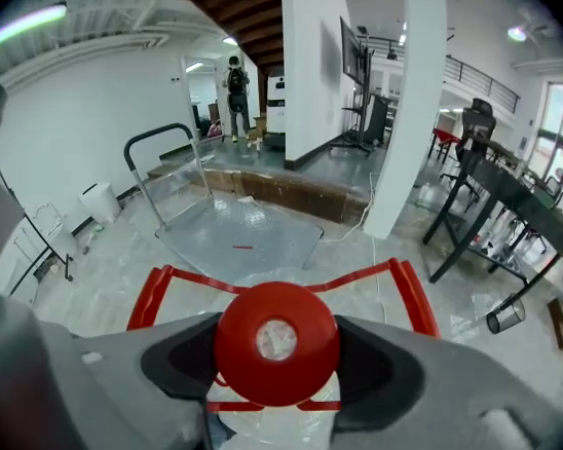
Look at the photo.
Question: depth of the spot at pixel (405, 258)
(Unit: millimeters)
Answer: Close to 1002 mm.

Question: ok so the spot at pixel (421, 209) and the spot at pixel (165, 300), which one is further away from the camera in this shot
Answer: I'd go with the spot at pixel (421, 209).

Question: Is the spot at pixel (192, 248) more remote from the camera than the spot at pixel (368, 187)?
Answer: No.

